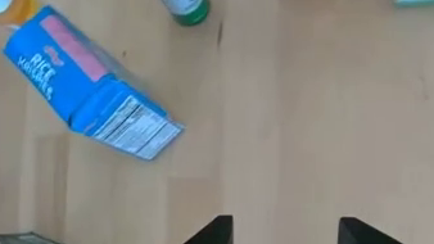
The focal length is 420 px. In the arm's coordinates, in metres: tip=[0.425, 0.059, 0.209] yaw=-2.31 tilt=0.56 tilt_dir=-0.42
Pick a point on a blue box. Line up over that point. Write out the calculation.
Blue box: at (87, 84)
Where the gripper would land: (320, 236)
Error right in the picture: about -0.123 m
Error up in the picture: about 0.084 m
Picture right, in the arm's axes = (cos(yaw), sin(yaw)) = (cos(-2.31), sin(-2.31)) = (-0.674, -0.739)
Picture up, in the arm's axes = (-sin(yaw), cos(yaw)) = (0.739, -0.674)
Move = error right * picture right + error up * picture up = -0.123 * (-0.674, -0.739) + 0.084 * (0.739, -0.674) = (0.145, 0.034) m
Target = tip + move = (0.425, 0.059) + (0.145, 0.034) = (0.570, 0.093) m
Distance to move = sqrt(0.145^2 + 0.034^2) = 0.149 m
Lined up to begin with (within 0.02 m)? 0.149 >= 0.02, so no
